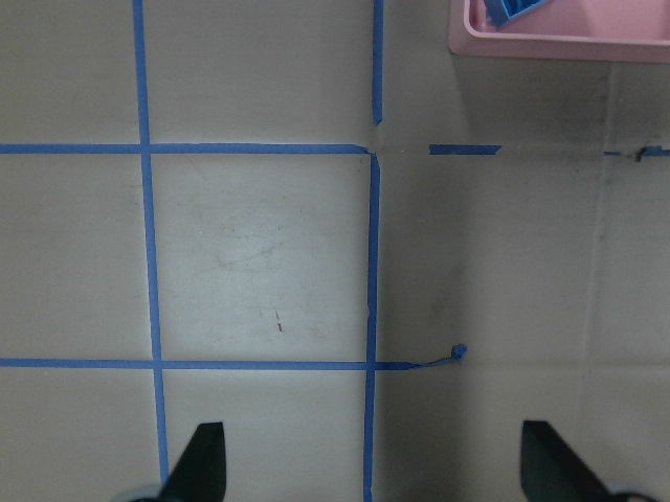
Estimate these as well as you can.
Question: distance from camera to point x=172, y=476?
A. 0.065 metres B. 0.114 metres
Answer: B

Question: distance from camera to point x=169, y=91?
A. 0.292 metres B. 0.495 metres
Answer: B

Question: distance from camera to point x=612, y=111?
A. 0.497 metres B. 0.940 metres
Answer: A

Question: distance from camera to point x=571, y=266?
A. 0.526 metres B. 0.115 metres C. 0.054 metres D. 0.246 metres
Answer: A

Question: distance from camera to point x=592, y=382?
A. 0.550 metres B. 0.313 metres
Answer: A

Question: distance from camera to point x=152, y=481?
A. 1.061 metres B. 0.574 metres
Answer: B

